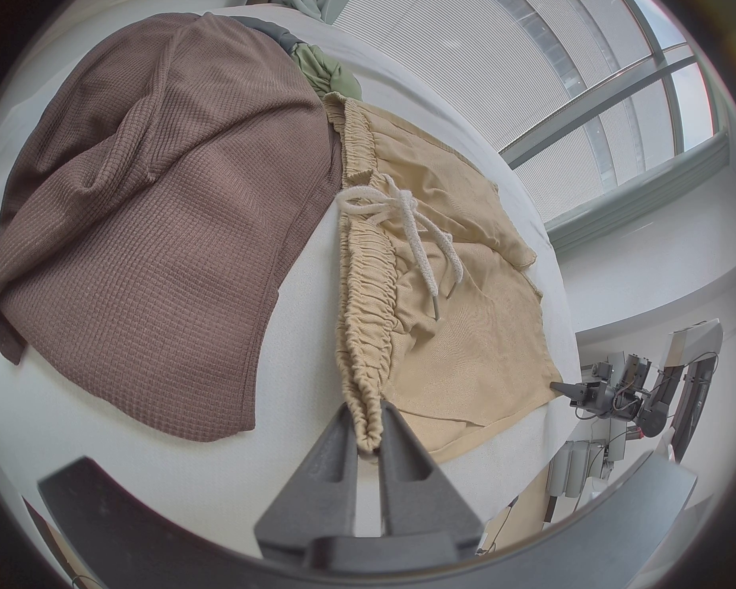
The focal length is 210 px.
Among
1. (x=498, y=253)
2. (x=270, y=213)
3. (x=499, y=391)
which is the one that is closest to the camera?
(x=270, y=213)

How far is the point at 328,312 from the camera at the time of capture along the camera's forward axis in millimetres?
130

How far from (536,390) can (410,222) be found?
1.130 feet

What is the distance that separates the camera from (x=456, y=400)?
15.6 cm

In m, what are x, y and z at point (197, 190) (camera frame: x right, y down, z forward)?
(-0.090, -0.055, 0.081)

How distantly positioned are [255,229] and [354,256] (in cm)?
5.7

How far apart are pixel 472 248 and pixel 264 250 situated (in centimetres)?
20.5

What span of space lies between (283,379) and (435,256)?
0.13 metres

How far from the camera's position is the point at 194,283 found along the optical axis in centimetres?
7.2

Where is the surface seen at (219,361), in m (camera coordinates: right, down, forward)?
(-0.061, 0.028, 0.071)

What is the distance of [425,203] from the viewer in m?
0.18

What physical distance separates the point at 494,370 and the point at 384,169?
0.24 metres

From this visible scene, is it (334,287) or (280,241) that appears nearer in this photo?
(280,241)

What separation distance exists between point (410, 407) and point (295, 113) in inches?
9.26

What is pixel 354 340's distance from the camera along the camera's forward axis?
0.09 metres

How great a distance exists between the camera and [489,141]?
40.20 inches

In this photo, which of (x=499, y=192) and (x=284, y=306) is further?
(x=499, y=192)

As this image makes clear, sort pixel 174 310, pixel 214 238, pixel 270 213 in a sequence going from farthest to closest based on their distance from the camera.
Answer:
pixel 270 213, pixel 214 238, pixel 174 310

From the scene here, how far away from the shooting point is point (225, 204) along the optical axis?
91 millimetres

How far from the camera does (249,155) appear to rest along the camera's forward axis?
10.2 cm

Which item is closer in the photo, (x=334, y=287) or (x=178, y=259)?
(x=178, y=259)

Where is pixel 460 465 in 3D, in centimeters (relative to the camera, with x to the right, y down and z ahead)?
(8.8, 16.0, 14.8)

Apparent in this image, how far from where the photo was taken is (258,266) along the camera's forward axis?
9.8cm
